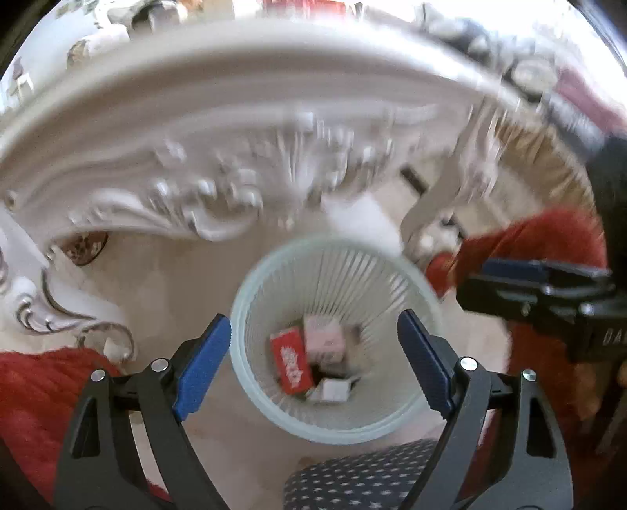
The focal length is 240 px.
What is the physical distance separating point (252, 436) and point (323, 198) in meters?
0.42

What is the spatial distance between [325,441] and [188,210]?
249mm

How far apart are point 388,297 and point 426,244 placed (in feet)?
0.91

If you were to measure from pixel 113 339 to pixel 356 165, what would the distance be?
0.49 m

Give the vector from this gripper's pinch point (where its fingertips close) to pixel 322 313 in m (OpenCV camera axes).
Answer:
(0.019, 0.082, 0.337)

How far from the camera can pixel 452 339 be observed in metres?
0.50

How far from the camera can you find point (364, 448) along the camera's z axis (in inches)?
13.63

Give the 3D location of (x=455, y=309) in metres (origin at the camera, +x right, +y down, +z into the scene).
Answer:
(0.378, 0.144, 0.544)

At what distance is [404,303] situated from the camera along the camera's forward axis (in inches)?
12.55

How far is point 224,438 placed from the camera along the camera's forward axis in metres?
0.33

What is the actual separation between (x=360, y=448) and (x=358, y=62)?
554mm

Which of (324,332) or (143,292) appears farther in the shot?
(143,292)

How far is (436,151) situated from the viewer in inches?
11.99

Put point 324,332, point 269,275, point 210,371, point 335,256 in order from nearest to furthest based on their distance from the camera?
1. point 210,371
2. point 269,275
3. point 335,256
4. point 324,332

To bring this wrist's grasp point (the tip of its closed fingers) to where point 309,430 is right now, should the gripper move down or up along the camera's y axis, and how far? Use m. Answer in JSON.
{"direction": "down", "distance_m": 0.132}

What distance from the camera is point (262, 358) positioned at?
322 millimetres

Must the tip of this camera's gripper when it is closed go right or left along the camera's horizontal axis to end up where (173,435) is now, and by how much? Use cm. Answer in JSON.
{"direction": "left", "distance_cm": 3.5}

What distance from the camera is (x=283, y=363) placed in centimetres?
34.3

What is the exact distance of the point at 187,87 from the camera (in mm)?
103

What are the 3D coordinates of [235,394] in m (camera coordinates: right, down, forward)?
(-0.146, 0.264, 0.385)

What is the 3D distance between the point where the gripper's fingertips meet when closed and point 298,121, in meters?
0.14

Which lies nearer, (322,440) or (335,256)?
(322,440)

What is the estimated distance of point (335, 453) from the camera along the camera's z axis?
0.34m

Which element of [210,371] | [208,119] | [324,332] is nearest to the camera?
[210,371]

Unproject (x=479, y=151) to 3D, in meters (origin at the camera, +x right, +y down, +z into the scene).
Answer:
(0.279, -0.172, 0.303)

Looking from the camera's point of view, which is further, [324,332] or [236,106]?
[324,332]

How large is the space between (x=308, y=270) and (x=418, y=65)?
0.29 metres
